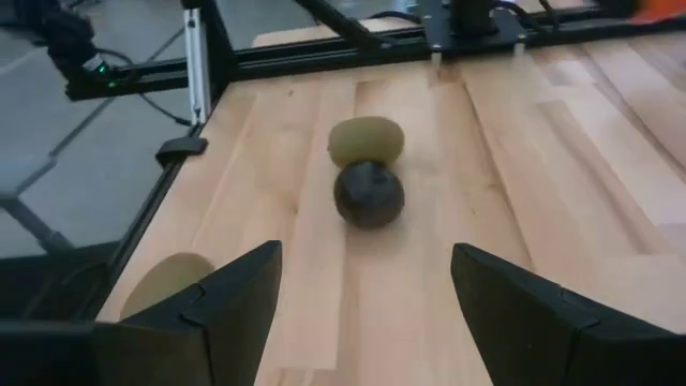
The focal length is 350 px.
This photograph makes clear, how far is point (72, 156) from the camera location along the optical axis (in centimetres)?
191.6

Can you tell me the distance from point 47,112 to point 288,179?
9.468 feet

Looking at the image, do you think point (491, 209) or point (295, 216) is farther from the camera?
point (295, 216)

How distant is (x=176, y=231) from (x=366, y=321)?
0.202 metres

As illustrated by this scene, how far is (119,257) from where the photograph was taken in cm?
31.4

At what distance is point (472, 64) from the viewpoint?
46.1 cm

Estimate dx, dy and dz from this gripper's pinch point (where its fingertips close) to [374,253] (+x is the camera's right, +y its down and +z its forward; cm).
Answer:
(1.6, 2.7, 16.7)

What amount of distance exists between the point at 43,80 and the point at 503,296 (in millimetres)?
3822

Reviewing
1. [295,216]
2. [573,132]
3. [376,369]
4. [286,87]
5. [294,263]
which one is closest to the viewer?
[376,369]

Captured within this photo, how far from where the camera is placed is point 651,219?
0.260 meters

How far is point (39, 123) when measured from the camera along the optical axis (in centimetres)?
226.2

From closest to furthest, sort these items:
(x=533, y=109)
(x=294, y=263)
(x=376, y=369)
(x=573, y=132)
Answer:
(x=376, y=369)
(x=294, y=263)
(x=573, y=132)
(x=533, y=109)

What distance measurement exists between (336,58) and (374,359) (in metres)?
0.411

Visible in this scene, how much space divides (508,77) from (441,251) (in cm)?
27.6

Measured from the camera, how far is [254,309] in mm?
82

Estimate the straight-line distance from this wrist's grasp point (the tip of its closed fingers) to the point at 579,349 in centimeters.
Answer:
6.0

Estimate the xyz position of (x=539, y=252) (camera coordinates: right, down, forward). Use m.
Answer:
(0.146, 0.042, 0.255)

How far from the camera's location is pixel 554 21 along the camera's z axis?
1.499 ft

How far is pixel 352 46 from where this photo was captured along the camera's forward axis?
1.658 feet

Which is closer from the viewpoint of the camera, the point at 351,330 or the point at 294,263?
the point at 351,330

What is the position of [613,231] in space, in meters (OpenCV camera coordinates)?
(0.204, 0.026, 0.258)

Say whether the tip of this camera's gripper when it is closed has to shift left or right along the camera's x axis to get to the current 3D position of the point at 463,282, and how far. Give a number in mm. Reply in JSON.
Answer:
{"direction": "right", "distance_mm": 24}

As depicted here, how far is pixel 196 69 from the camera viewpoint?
46.3cm

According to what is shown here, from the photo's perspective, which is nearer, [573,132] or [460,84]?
[573,132]

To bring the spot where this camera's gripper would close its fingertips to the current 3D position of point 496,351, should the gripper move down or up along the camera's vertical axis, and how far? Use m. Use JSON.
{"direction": "down", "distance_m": 0.018}

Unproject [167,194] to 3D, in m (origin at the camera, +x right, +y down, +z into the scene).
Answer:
(-0.183, -0.001, 0.367)

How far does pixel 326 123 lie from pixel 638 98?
33.4cm
